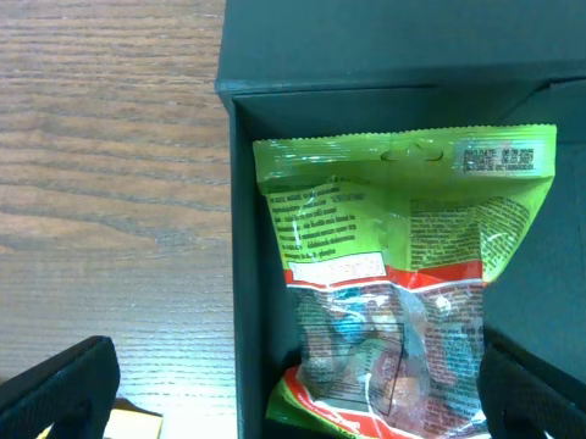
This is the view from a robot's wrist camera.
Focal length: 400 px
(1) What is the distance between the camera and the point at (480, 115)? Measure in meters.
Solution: 0.173 meters
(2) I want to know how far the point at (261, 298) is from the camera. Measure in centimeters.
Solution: 20.6 centimeters
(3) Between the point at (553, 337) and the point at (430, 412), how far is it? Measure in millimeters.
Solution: 93 millimeters
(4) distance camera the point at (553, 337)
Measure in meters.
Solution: 0.208 meters
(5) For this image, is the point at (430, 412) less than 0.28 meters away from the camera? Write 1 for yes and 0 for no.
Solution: 1
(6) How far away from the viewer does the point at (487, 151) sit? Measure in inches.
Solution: 7.4 inches
